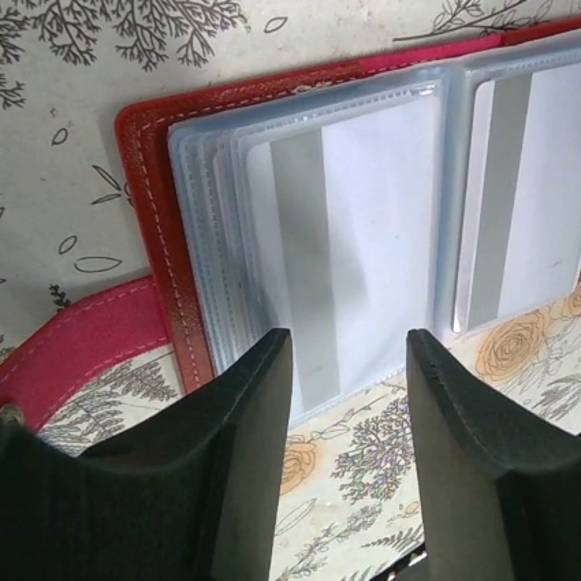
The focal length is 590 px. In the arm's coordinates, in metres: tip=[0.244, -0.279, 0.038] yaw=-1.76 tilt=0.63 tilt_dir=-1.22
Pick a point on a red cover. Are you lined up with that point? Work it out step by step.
Red cover: at (145, 122)
Spot straight below the gripper: (322, 303)
Gap right in the image ~ -0.035 m
Gap up in the image ~ 0.054 m
Image right, in the arm's axes = (cos(yaw), sin(yaw)) = (cos(-1.76), sin(-1.76)) = (-0.188, -0.982)
Image up, in the arm's axes = (-sin(yaw), cos(yaw)) = (0.982, -0.188)
Move = gap right * image right + gap up * image up = -0.035 * (-0.188, -0.982) + 0.054 * (0.982, -0.188) = (0.060, 0.024) m
New position = tip + move = (0.244, -0.279) + (0.060, 0.024) = (0.304, -0.255) m
Length of the move = sqrt(0.060**2 + 0.024**2) = 0.065 m
Lined up (within 0.02 m)? 0.065 >= 0.02, so no
